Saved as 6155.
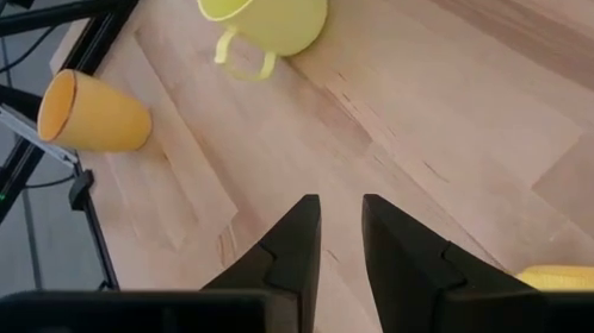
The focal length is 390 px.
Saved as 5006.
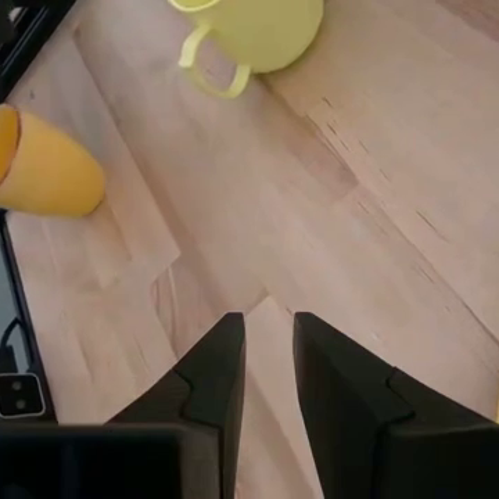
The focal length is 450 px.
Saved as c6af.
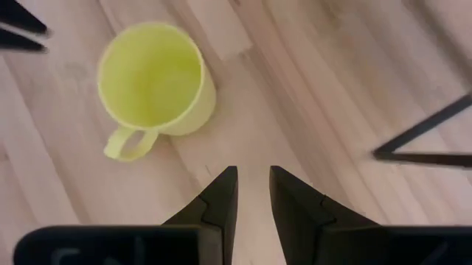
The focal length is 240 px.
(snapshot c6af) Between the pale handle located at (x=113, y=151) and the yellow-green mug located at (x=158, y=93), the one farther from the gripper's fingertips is the yellow-green mug.
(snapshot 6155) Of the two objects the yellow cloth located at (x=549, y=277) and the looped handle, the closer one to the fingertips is the yellow cloth.
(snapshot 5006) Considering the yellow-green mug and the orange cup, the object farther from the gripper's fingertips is the orange cup.
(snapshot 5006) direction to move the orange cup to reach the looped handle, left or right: right
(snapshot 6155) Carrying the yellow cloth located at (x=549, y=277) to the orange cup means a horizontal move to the left in the frame.
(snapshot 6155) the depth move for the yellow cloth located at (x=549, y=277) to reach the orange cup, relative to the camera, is farther
